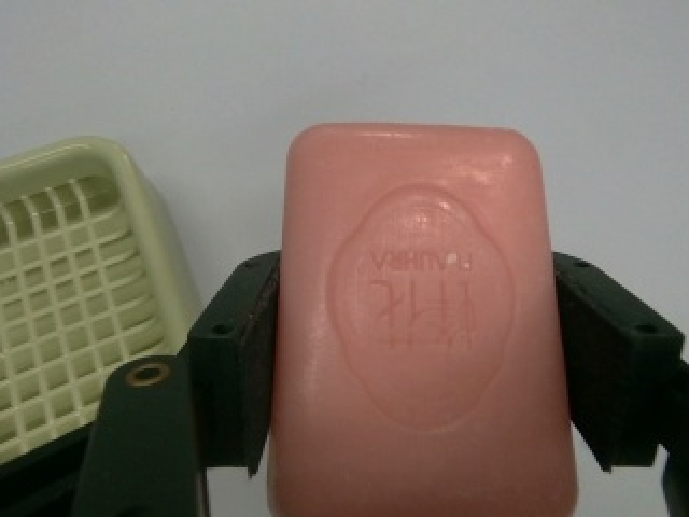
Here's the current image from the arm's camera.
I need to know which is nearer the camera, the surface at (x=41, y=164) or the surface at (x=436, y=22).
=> The surface at (x=41, y=164)
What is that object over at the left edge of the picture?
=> A plastic basket
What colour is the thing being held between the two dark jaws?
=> It is pink.
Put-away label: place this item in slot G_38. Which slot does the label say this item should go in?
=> G_38
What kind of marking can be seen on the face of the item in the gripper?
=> It has a rounded, wavy-edged outline with lettering and characters pressed inside it.
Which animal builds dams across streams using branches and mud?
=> The beaver
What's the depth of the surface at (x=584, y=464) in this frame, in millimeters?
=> About 160 millimetres
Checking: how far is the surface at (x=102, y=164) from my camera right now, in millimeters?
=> About 178 millimetres
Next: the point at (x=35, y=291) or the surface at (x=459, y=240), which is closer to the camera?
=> The surface at (x=459, y=240)
